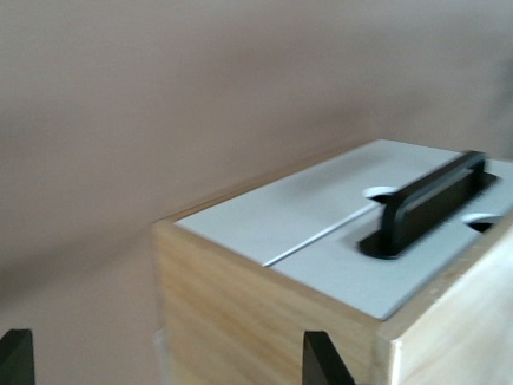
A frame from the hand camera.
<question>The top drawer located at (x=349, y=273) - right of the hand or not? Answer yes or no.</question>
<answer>yes</answer>
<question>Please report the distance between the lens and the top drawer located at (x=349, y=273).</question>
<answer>29.0 cm</answer>
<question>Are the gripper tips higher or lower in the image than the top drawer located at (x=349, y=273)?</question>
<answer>lower</answer>
